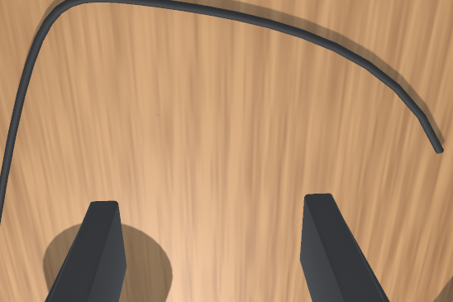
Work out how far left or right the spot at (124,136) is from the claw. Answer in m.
left: 0.050 m

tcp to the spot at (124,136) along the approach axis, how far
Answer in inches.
roughly 4.7 in

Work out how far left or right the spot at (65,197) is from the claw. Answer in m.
left: 0.091 m

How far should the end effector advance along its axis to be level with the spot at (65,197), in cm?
roughly 12.1 cm

